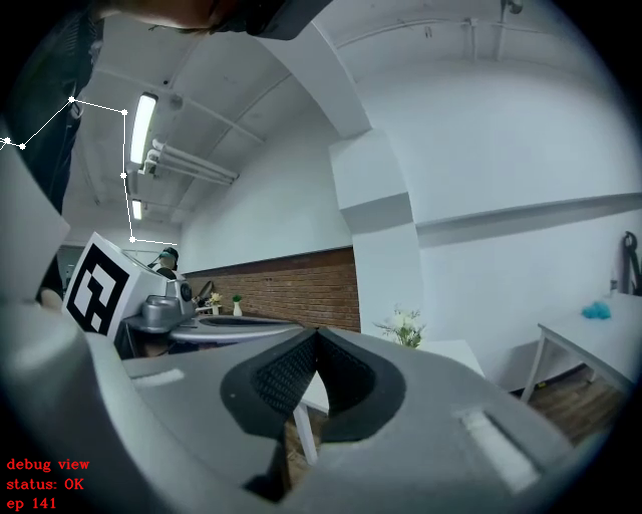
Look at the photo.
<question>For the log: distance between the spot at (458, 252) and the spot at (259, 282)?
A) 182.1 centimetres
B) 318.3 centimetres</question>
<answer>A) 182.1 centimetres</answer>
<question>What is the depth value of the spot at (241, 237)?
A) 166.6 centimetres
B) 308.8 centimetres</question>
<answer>A) 166.6 centimetres</answer>
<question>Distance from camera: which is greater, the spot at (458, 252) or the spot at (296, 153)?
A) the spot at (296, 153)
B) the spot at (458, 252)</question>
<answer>A) the spot at (296, 153)</answer>
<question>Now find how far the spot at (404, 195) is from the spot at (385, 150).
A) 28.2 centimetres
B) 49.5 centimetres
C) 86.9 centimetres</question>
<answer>A) 28.2 centimetres</answer>
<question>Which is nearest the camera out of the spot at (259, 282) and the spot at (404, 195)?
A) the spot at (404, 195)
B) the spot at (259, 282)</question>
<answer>A) the spot at (404, 195)</answer>
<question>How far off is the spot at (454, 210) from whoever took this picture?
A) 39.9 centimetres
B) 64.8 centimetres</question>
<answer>B) 64.8 centimetres</answer>
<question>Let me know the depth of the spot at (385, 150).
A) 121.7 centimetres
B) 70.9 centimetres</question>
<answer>B) 70.9 centimetres</answer>
